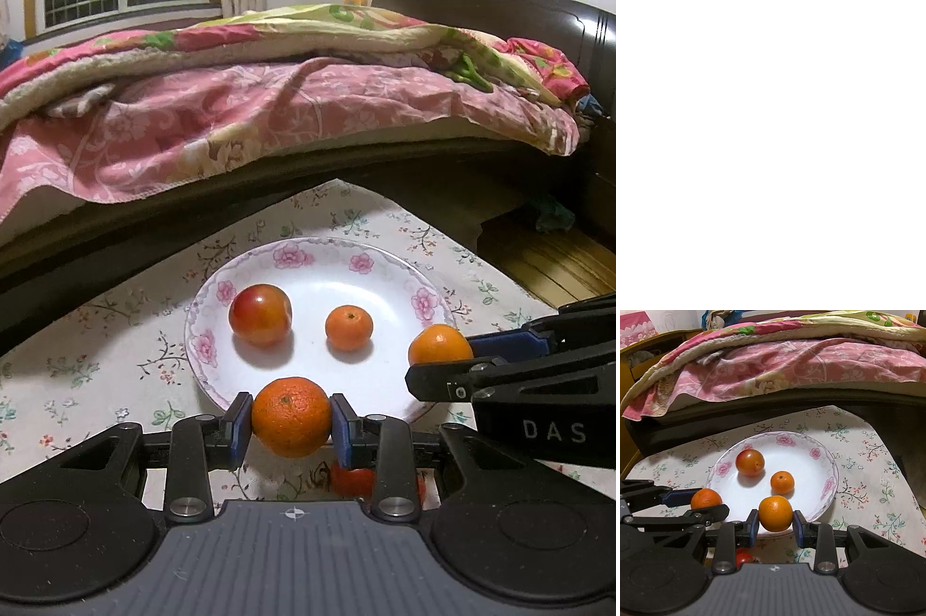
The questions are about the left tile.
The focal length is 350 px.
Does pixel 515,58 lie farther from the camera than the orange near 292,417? Yep
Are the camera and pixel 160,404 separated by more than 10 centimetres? Yep
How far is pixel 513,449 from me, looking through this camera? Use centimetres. It's roughly 8 centimetres from the lens.
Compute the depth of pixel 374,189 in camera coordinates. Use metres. Around 0.41 metres.
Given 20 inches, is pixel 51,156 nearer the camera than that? Yep
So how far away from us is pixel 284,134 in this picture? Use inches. About 12 inches from the camera.
